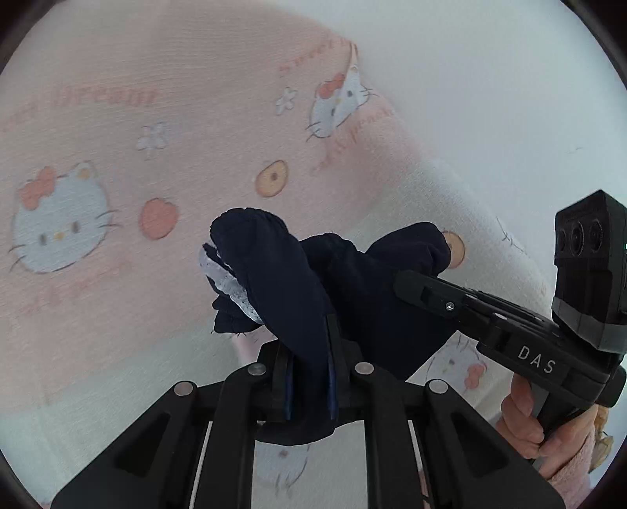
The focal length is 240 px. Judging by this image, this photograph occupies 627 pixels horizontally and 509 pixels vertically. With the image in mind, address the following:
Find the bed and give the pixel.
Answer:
(117,117)

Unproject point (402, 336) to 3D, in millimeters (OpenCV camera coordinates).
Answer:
(60, 49, 146)

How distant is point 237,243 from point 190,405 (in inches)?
2.73

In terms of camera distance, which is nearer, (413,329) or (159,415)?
(159,415)

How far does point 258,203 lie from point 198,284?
0.652 feet

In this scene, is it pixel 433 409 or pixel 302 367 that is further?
pixel 302 367

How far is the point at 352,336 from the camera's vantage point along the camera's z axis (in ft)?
0.47

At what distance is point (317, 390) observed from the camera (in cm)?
9.1

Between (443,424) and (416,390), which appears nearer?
(443,424)

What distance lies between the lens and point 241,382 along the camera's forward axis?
0.238 feet

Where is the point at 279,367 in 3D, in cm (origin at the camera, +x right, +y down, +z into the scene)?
(-1.2, 3.9, 8.4)

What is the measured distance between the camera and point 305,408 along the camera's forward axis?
90mm

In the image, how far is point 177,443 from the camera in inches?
1.80

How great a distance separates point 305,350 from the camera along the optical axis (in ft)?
0.31

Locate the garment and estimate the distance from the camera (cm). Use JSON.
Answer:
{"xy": [345, 282], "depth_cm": 15.0}

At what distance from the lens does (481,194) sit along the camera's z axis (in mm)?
344

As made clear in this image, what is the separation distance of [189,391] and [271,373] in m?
0.03

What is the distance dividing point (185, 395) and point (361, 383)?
0.198ft

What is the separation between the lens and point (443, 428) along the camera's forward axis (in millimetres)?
51
